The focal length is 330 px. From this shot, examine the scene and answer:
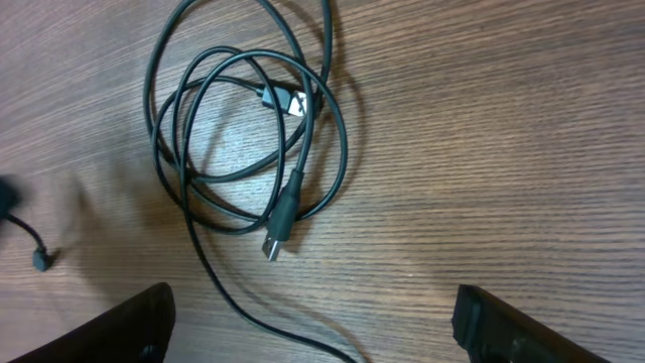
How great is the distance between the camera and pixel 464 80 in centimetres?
14.3

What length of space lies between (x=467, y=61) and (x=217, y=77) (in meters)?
0.135

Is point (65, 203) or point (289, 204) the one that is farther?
point (65, 203)

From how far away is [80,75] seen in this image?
24.8 centimetres

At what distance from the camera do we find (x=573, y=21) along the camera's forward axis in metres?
0.127

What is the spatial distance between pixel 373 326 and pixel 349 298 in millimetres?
18

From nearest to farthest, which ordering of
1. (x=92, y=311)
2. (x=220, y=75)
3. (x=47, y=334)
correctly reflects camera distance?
(x=220, y=75), (x=92, y=311), (x=47, y=334)

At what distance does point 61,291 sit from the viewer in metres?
0.269

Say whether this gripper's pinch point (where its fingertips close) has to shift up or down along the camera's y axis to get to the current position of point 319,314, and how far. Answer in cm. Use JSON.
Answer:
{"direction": "down", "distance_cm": 3.7}

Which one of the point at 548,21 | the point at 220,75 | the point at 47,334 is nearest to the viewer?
the point at 548,21

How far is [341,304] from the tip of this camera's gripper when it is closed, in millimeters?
82

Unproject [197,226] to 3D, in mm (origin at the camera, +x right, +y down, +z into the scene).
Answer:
(-78, 29, 207)

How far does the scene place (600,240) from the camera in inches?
4.98

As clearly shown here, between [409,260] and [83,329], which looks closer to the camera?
[83,329]

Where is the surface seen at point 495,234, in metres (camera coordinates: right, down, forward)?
(0.076, 0.023, 0.141)

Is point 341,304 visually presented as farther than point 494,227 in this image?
Yes

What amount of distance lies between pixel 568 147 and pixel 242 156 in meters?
0.158

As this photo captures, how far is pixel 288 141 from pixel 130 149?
5.12 inches

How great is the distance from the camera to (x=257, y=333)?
193 mm

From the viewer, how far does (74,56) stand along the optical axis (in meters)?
0.250

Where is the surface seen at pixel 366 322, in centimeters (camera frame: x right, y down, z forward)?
(2.4, 7.2, 16.6)

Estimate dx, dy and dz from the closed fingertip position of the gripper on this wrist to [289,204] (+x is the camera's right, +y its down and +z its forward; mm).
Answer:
(-15, -23, 69)

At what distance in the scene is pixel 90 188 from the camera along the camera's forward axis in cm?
24.9

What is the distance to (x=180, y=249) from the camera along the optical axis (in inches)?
8.41

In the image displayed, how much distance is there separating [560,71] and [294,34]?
0.406ft

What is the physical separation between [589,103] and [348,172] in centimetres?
10.2

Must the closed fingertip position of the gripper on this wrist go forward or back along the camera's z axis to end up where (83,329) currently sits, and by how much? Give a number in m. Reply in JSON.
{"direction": "back", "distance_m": 0.030}
